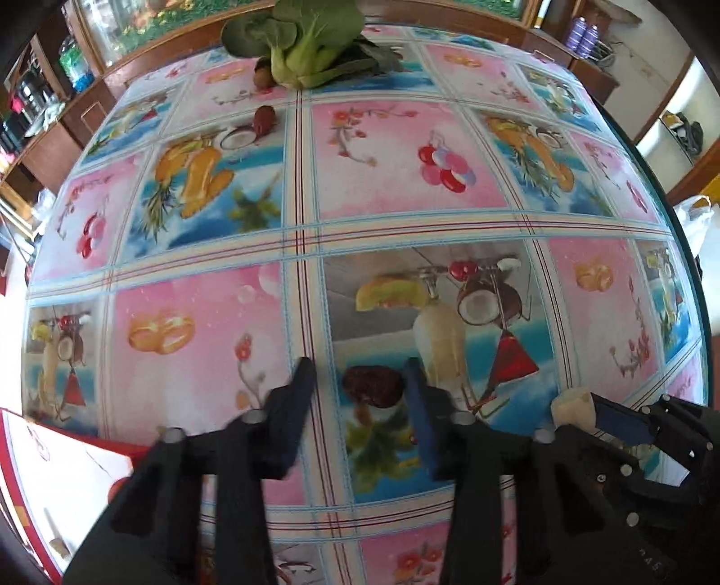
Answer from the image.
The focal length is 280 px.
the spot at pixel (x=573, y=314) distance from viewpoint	137mm
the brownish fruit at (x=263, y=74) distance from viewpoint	188mm
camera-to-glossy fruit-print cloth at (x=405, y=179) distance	163mm
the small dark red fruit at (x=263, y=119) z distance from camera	171mm
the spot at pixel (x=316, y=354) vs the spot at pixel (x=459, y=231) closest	The spot at pixel (x=316, y=354)
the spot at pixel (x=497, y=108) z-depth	205mm
